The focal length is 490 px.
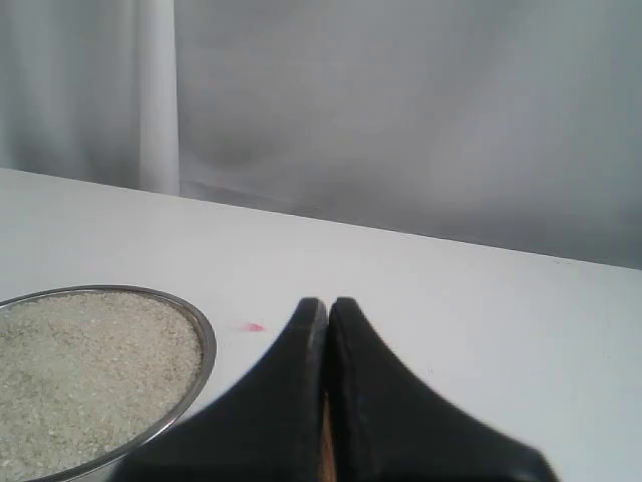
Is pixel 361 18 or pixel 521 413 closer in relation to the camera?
pixel 521 413

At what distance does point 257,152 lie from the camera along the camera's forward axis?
0.825 m

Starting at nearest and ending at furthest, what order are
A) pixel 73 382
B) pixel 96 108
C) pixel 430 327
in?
pixel 73 382
pixel 430 327
pixel 96 108

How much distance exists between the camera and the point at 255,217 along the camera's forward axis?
28.61 inches

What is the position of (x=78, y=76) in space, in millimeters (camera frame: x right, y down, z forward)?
(-403, -241, 834)

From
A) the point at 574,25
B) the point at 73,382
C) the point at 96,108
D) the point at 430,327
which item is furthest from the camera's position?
the point at 96,108

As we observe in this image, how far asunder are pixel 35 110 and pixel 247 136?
1.304ft

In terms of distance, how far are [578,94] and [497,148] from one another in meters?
0.125

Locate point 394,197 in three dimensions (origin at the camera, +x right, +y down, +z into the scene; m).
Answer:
(0.122, -0.039, 0.807)

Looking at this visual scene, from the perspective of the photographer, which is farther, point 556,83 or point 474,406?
point 556,83

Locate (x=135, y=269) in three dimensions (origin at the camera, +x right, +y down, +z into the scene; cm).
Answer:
(-20.9, 5.5, 56.4)

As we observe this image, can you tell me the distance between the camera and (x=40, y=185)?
0.784m

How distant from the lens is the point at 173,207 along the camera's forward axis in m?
0.740

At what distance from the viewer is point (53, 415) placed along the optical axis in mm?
325

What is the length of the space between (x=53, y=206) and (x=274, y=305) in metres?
0.402

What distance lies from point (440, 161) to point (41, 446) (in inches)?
24.74

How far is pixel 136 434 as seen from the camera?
31.4 cm

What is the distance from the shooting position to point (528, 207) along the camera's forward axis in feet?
2.528

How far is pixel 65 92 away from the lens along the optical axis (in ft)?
2.810

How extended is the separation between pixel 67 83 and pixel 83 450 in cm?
72.1

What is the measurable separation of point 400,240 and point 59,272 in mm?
424

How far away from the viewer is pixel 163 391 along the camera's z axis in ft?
1.163
